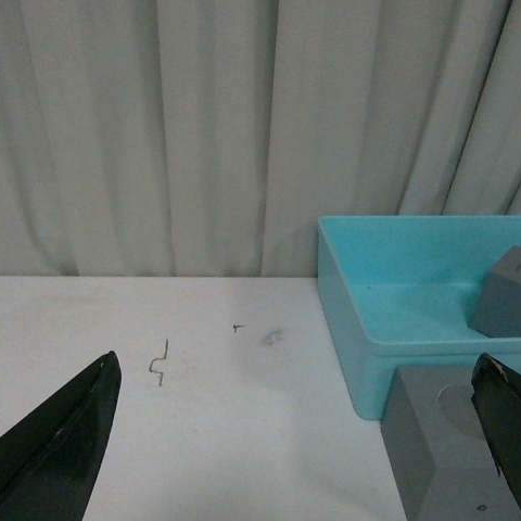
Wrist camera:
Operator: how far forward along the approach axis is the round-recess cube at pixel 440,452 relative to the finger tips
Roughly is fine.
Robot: 10 centimeters
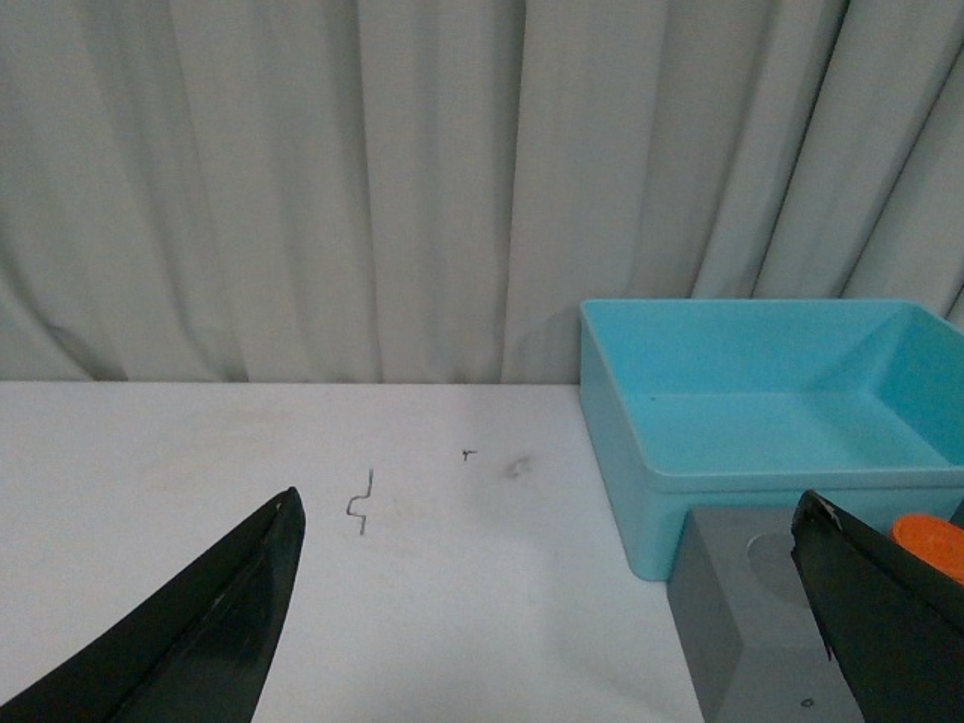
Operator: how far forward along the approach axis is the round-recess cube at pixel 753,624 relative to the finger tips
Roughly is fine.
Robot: 11 centimeters
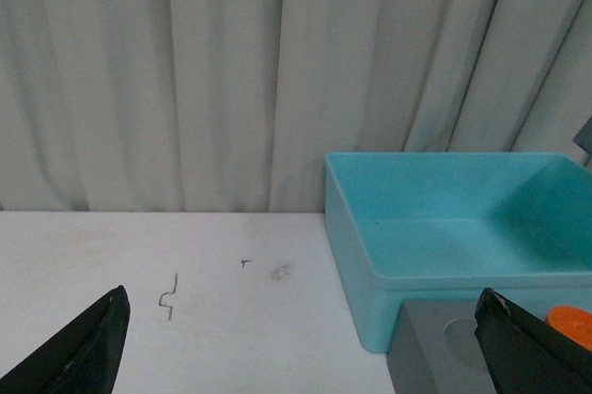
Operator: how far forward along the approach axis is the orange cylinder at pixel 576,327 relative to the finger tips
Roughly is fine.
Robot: 16 centimeters
